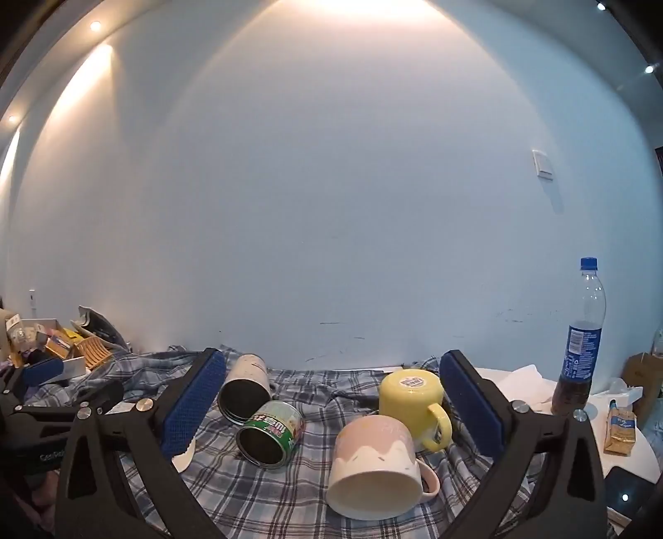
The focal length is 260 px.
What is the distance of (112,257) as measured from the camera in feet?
1.778

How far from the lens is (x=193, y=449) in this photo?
238mm

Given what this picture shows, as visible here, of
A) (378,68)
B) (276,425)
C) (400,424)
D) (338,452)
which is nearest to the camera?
(338,452)

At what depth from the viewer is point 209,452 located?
0.245m

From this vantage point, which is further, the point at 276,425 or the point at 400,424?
the point at 276,425

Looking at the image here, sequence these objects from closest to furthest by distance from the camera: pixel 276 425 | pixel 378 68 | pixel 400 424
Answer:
pixel 400 424, pixel 276 425, pixel 378 68

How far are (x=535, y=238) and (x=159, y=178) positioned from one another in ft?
3.434

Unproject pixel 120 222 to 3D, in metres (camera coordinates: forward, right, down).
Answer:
(0.537, -0.606, -0.158)

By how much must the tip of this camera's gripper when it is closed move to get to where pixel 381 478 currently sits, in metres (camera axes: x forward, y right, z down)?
(0.018, 0.038, 0.118)

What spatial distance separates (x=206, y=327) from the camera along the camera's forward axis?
553 mm

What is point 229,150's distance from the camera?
53.0 cm

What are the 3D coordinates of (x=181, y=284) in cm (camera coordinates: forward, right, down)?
(54.8, -36.4, 1.8)

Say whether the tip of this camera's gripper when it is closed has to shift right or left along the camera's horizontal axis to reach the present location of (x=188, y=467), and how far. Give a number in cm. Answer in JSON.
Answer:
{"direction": "left", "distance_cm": 17.2}

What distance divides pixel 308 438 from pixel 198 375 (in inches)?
11.08

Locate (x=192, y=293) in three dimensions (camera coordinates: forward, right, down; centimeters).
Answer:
(54.9, -33.1, 4.1)

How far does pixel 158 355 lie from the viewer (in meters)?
0.439

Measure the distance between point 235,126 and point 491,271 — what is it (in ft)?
2.414

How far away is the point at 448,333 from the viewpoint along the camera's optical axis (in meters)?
0.551

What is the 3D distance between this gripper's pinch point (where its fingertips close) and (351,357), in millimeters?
451

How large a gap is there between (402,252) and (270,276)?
295 mm

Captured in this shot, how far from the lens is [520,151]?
0.526m

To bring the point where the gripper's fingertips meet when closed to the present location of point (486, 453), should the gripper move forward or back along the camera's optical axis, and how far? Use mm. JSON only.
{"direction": "back", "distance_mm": 72}

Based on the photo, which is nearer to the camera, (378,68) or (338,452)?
(338,452)

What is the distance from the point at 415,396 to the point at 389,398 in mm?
31

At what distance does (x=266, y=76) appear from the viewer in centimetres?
51.8

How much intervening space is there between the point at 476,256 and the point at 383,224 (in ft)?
0.803

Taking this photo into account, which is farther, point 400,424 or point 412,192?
point 412,192
